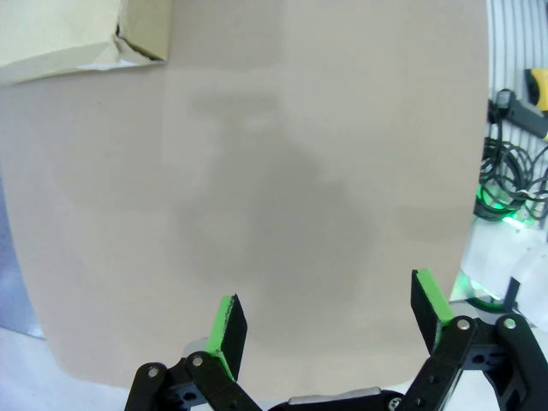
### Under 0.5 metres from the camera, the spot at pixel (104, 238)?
yes

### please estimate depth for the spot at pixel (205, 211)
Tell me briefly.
The spot at pixel (205, 211) sits about 0.315 metres away.

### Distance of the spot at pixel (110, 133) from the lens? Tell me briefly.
About 0.281 metres.

